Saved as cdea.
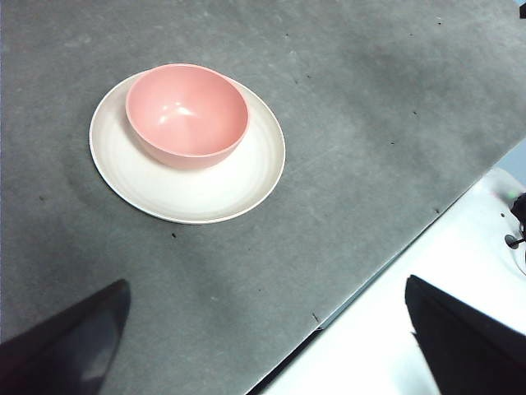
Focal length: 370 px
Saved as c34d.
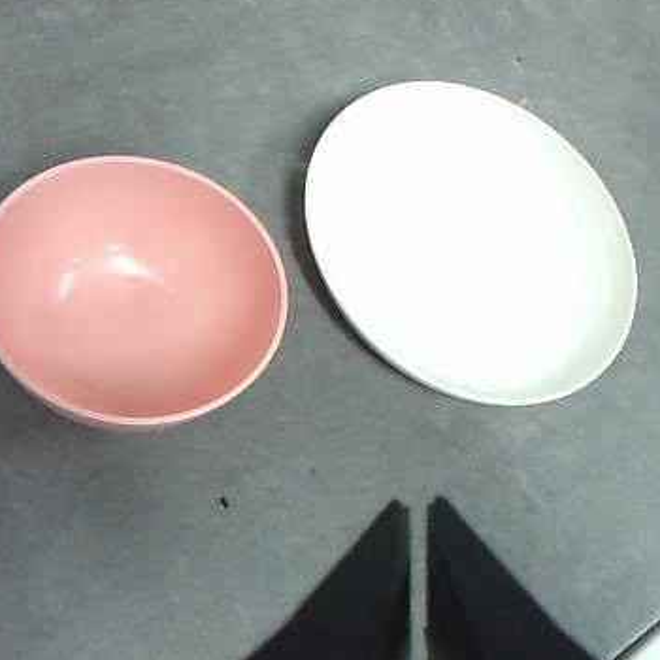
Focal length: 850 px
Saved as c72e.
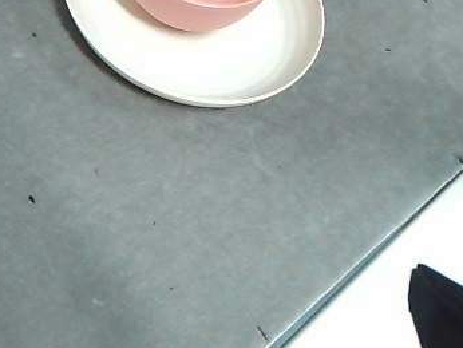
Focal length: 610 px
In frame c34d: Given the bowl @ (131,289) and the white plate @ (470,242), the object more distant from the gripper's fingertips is the white plate.
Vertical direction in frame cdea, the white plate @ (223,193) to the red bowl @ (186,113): up.
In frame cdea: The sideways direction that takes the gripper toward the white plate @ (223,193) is left.
